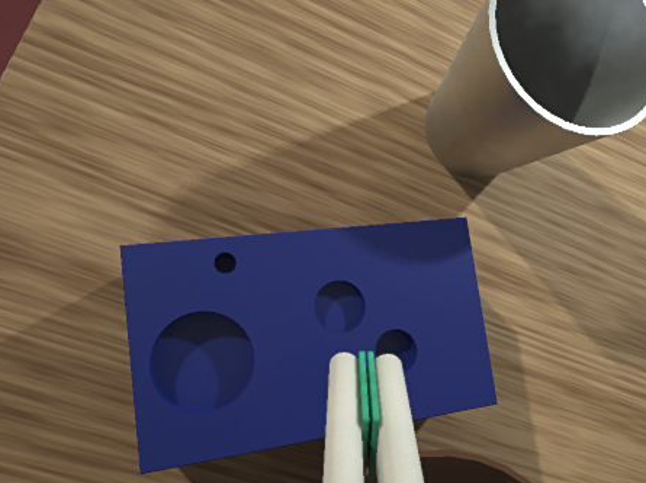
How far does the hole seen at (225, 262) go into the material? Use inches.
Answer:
0.6
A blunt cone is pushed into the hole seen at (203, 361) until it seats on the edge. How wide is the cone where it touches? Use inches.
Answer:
1.6
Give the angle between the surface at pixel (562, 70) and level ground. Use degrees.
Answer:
82
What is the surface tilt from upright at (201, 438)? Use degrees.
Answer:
90
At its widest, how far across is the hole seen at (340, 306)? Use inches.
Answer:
0.9
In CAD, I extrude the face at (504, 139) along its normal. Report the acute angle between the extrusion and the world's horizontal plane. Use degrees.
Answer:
8
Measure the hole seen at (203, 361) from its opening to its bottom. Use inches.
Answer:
0.4
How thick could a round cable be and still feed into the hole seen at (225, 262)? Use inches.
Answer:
0.4
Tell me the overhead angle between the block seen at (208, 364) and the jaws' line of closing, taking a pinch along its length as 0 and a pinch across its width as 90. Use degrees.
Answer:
10
